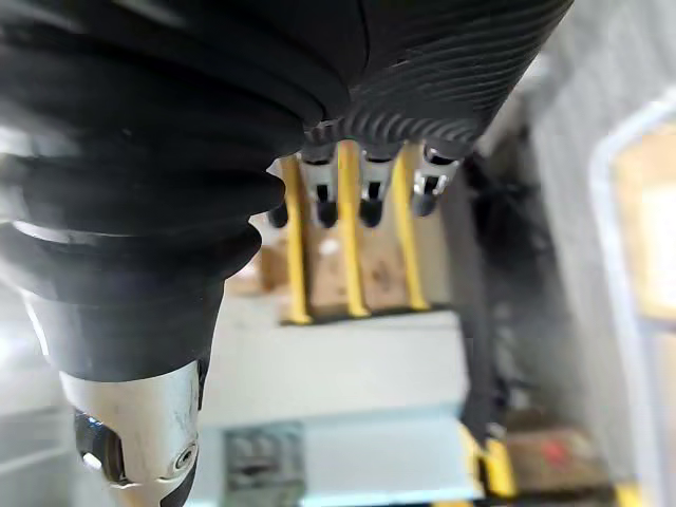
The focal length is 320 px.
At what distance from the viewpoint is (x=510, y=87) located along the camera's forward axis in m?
0.071

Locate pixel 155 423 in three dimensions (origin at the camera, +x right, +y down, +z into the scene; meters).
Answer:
(-0.041, 0.037, 0.076)

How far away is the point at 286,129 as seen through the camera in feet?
0.193

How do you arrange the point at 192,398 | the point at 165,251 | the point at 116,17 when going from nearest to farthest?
the point at 116,17 < the point at 165,251 < the point at 192,398

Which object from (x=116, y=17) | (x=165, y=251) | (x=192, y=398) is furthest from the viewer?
(x=192, y=398)

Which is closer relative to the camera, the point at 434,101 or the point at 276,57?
the point at 276,57

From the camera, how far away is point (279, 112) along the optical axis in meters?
0.056

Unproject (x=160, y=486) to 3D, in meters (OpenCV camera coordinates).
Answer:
(-0.046, 0.059, 0.086)

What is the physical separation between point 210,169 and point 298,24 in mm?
25

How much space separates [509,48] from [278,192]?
5.0 cm

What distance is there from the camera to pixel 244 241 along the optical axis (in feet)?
0.236

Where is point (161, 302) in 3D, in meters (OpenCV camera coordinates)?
(-0.032, 0.007, 0.062)

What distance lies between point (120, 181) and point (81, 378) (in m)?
0.045

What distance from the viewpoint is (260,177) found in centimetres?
6.3

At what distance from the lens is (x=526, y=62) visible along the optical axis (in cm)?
6.3

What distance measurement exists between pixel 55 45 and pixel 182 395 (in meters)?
0.070

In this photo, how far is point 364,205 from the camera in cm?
15.6

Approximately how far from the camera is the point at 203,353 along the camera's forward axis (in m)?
0.078

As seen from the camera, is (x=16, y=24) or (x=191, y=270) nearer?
(x=16, y=24)

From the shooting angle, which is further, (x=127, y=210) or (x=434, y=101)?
(x=434, y=101)

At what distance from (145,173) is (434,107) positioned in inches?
2.42

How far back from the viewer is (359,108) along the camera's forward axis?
0.074 meters
